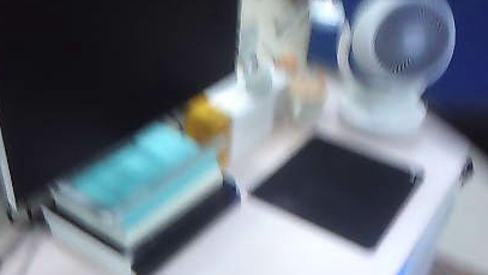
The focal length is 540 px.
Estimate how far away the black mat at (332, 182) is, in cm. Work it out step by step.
Real size ≈ 25.9 cm
Endpoints: (286, 161), (398, 213)
Apparent size = √((398 - 286)² + (213 - 161)²) = 123 px
Distance = focal length · real size / apparent size = 540 · 25.9 / 123 = 113.7 cm
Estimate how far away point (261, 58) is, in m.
1.35
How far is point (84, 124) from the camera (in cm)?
78.6
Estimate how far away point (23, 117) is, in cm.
68.9
